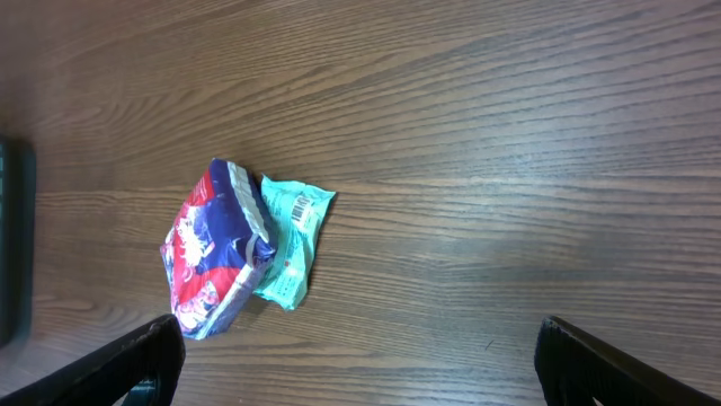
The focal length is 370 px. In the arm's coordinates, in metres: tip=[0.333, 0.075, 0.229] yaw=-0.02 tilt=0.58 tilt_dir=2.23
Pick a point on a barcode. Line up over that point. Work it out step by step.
Barcode: at (301, 209)
Spot straight below the gripper: (465, 245)
Offset right in the image ≈ -0.153 m
Offset up in the image ≈ 0.030 m
Image right, in the arm's axes = (cos(yaw), sin(yaw)) = (cos(-0.02), sin(-0.02)) = (1.000, -0.020)
Image up, in the arm's axes = (-sin(yaw), cos(yaw)) = (0.020, 1.000)
Move = offset right × image right + offset up × image up = -0.153 × (1.000, -0.020) + 0.030 × (0.020, 1.000) = (-0.152, 0.033) m
Goal = tip + move = (0.333, 0.075) + (-0.152, 0.033) = (0.181, 0.108) m
Distance to move = √((-0.152)² + 0.033²) = 0.156 m
Lined up before moving (within 0.02 m)? 0.156 ≥ 0.02, so no
